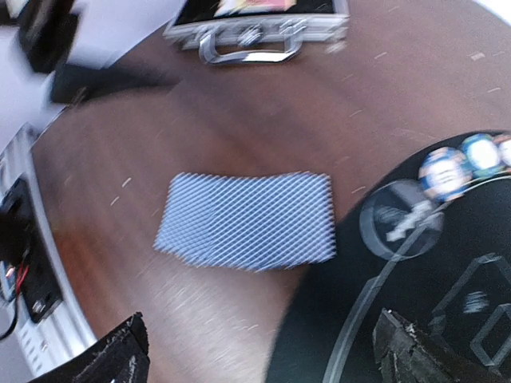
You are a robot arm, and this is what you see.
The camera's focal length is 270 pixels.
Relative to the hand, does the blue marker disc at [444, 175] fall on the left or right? right
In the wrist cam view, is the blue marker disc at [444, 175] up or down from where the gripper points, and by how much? up 0.023 m
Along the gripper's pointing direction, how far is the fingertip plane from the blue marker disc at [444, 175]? 0.111 m
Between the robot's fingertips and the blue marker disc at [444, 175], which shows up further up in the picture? the blue marker disc at [444, 175]
